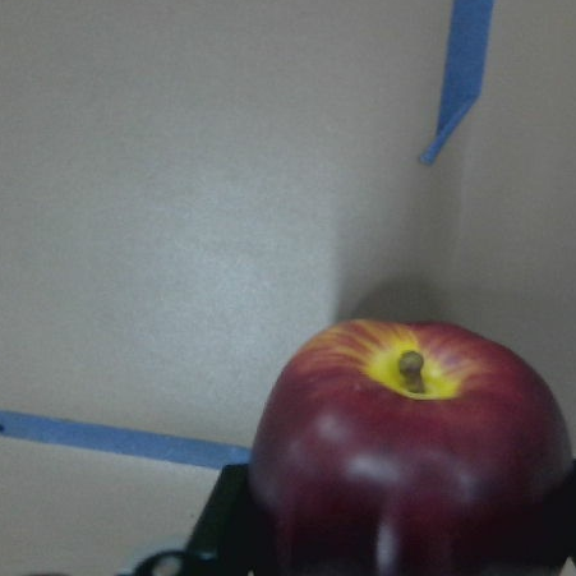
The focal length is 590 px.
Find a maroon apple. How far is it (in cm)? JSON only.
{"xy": [411, 454], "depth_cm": 11.2}
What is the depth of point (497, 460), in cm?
11.4
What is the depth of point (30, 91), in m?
0.165
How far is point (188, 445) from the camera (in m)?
0.190
